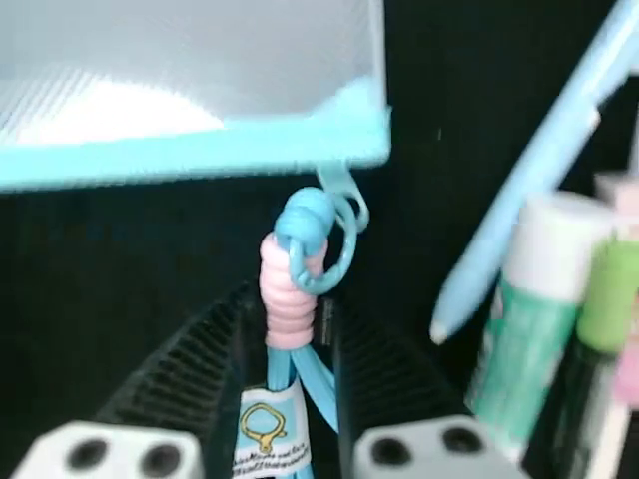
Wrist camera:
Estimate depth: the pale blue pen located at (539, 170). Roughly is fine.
5 in
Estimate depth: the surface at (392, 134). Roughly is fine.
5 in
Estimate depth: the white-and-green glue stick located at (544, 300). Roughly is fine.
4 in
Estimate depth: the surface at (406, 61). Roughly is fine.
5 in
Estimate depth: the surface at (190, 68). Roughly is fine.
5 in
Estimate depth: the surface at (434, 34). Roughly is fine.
5 in
